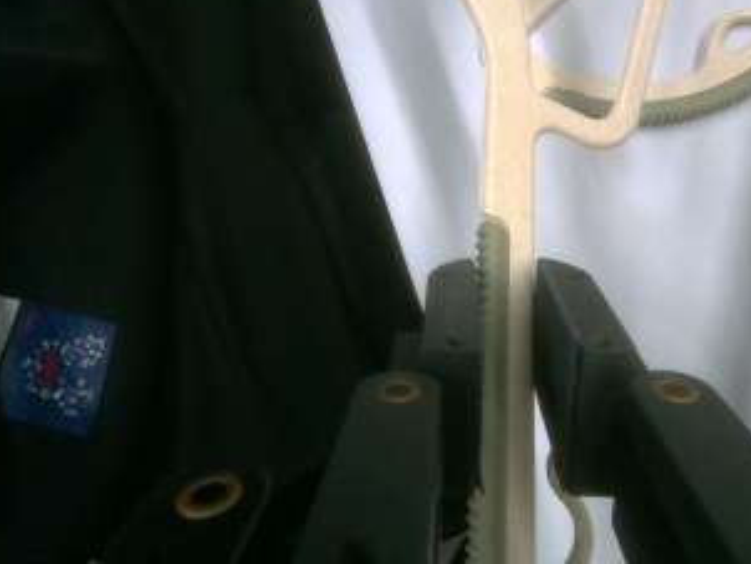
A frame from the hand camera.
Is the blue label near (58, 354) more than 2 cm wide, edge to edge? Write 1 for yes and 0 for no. 1
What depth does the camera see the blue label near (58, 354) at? About 231 mm.
